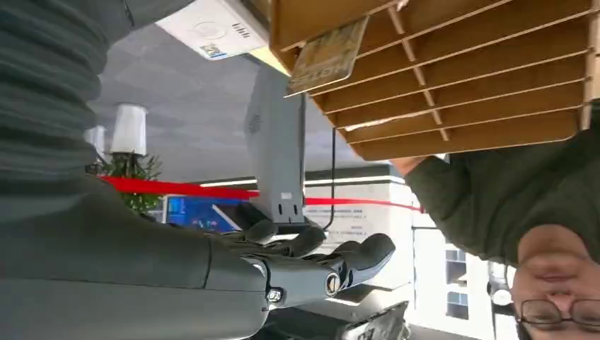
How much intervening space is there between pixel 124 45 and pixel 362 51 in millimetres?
2006

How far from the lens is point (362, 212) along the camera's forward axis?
17.545 ft

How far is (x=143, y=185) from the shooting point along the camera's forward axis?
118.0 cm

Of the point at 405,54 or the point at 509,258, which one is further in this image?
the point at 509,258

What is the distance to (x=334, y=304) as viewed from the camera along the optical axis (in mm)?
5146

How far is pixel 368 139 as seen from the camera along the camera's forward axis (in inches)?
12.47

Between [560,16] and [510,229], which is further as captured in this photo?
[510,229]

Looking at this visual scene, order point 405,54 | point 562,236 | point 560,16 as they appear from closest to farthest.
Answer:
point 560,16 → point 405,54 → point 562,236

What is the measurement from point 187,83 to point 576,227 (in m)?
2.316

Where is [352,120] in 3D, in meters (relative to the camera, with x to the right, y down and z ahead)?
(0.052, -0.052, 0.306)

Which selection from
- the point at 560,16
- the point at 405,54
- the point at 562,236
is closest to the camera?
the point at 560,16

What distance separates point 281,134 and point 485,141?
4.090ft

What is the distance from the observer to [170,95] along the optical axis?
2.498 meters

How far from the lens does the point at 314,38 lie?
8.97 inches

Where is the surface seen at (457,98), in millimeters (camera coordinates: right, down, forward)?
(127, -59, 246)

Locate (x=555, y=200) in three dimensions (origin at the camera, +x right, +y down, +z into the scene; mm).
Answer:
(546, 60, 648)

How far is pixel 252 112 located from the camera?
1.539 metres

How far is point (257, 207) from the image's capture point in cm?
145.8

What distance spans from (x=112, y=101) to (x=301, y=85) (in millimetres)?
3017

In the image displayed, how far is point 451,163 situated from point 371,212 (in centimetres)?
463.4

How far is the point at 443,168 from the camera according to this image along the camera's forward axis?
751 mm

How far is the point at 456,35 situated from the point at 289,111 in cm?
136.9

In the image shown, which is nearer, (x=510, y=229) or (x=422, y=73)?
(x=422, y=73)
